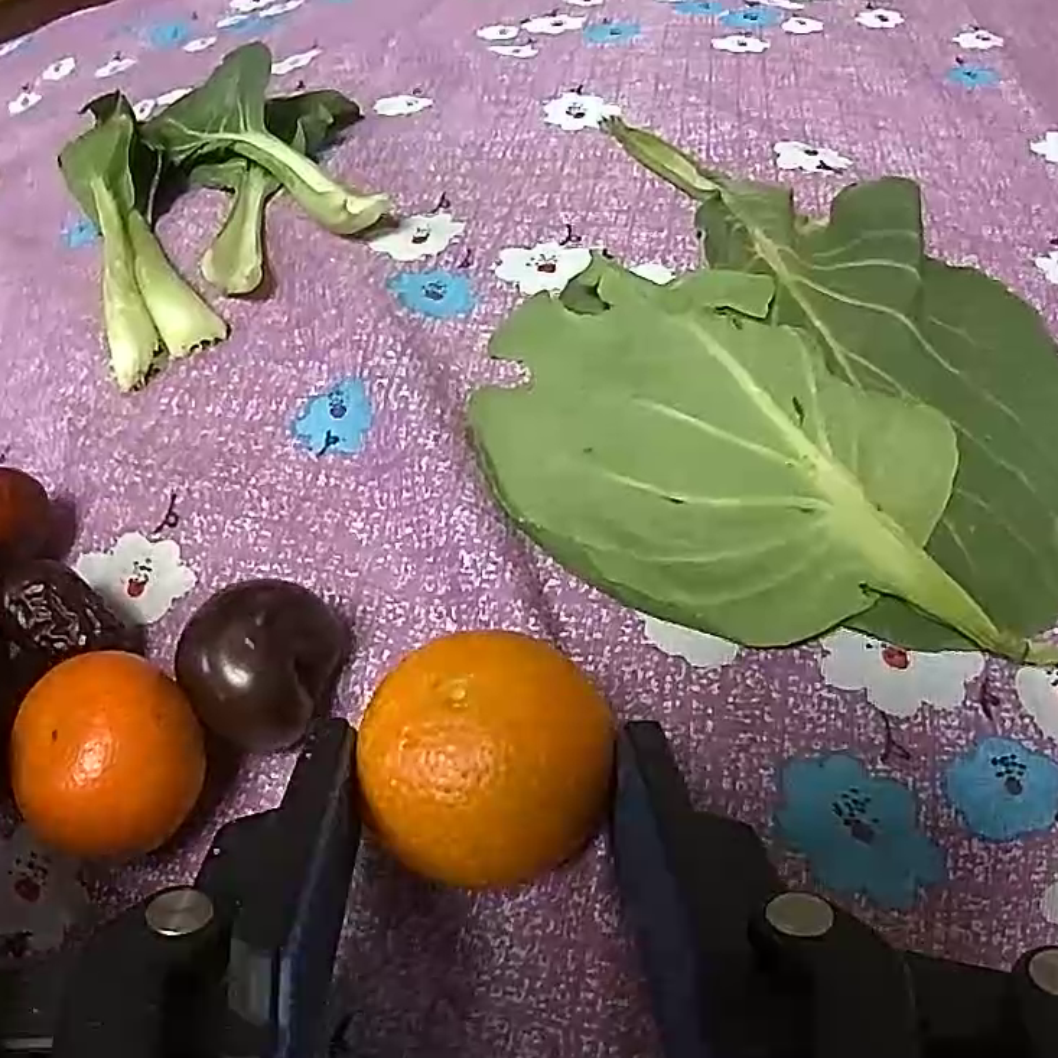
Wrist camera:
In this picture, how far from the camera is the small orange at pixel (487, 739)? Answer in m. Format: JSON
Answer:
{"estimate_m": 0.104}
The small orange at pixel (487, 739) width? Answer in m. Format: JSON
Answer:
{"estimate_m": 0.032}
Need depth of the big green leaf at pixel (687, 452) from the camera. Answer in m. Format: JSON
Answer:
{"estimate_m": 0.150}
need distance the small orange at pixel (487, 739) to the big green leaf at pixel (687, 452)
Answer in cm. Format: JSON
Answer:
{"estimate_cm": 6.9}
